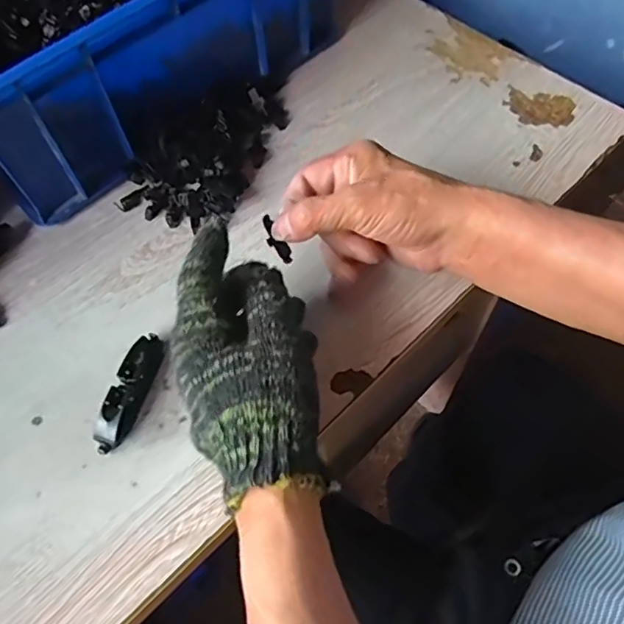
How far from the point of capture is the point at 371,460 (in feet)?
3.605

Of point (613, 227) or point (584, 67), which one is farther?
point (584, 67)

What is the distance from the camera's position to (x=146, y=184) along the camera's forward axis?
1.510 ft

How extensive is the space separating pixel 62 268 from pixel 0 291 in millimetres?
46

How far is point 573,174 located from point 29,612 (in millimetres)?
486

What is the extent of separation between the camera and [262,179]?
1.544 feet

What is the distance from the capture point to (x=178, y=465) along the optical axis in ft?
1.183

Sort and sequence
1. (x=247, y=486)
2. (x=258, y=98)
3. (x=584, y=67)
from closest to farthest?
1. (x=247, y=486)
2. (x=258, y=98)
3. (x=584, y=67)

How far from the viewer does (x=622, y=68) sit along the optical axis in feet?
2.621

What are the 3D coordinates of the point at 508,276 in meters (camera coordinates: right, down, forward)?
(0.122, -0.022, 0.351)

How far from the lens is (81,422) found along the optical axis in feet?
1.239

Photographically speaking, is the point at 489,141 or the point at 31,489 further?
the point at 489,141

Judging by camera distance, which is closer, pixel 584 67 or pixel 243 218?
pixel 243 218

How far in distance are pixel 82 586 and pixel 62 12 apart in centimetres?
45.8

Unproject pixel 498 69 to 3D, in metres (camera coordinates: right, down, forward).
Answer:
(0.170, -0.221, 0.514)

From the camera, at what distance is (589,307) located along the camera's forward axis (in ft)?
1.117

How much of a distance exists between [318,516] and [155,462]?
4.61 inches

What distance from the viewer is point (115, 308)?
1.369 ft

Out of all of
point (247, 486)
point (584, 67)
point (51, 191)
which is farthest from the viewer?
point (584, 67)

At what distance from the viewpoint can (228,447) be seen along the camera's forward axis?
29.5 cm

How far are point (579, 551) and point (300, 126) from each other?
1.267ft

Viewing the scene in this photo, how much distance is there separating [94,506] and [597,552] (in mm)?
305

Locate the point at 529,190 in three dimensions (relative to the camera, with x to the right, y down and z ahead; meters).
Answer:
(0.174, -0.098, 0.453)
